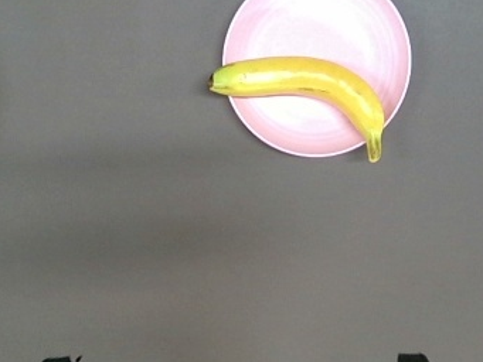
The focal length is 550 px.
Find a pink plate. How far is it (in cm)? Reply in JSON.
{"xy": [320, 12], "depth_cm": 58.1}
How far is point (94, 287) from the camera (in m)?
0.645
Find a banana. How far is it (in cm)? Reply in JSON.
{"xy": [283, 75], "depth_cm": 55.5}
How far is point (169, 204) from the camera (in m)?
0.627
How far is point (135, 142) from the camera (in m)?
0.612
